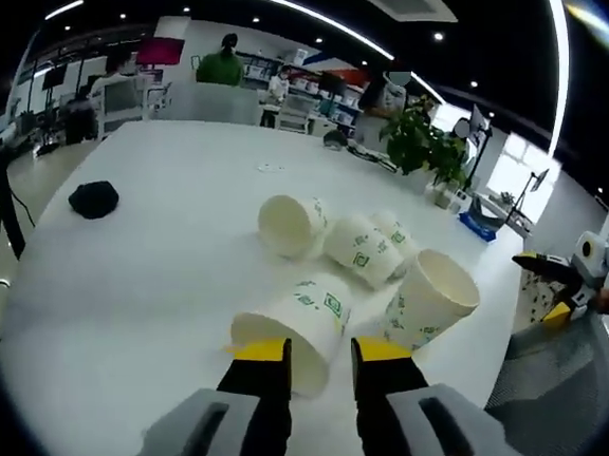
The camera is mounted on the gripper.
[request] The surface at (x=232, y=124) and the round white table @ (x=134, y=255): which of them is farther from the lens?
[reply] The surface at (x=232, y=124).
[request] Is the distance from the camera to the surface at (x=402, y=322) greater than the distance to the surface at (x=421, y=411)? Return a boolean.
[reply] True
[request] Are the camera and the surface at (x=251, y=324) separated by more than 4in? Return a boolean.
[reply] True
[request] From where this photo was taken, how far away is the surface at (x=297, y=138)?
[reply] Roughly 38in.
